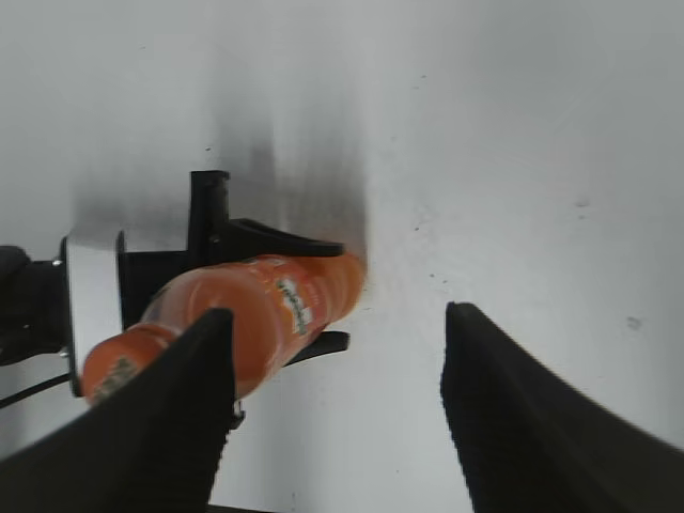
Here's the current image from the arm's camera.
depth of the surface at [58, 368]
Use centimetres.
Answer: 48.0 cm.
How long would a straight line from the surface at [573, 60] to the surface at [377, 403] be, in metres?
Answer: That's roughly 0.276 m.
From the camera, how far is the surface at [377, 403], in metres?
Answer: Looks like 0.399 m.
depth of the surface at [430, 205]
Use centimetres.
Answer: Looks like 37.4 cm.
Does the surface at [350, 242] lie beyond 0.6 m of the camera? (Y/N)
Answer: N
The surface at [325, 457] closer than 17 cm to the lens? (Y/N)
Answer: N
